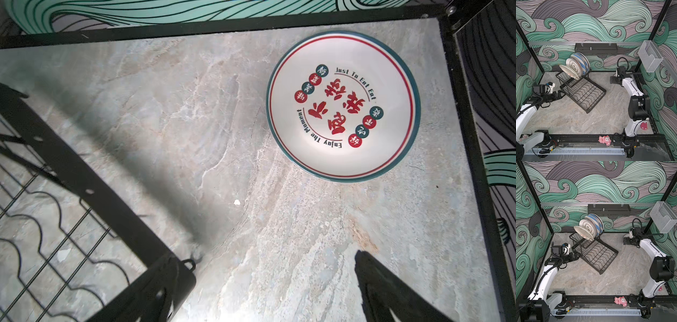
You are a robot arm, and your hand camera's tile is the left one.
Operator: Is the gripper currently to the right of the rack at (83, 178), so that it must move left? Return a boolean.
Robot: True
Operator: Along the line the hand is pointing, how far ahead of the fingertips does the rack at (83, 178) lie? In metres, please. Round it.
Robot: 0.12
